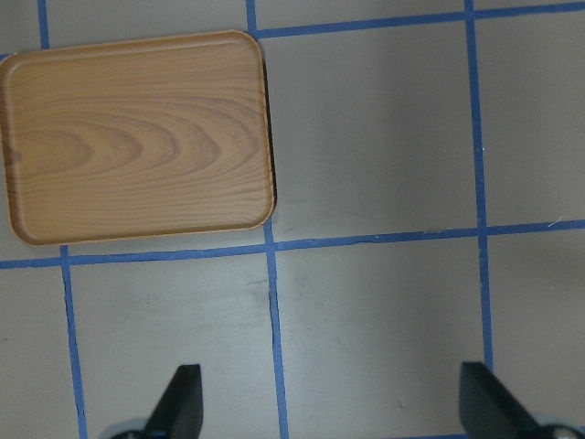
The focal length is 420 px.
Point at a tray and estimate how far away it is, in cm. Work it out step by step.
Location: (132, 139)
Edges: (127, 42), (143, 235)
Span in pixels = sqrt((143 - 127)**2 + (235 - 42)**2) = 194 px
Physical span ~ 22.1 cm
Distance from the camera = focal length * physical span / span in pixels = 420 * 22.1 / 194 = 47.8 cm
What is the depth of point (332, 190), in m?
0.485
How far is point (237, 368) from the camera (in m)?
0.500
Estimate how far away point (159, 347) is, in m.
0.502
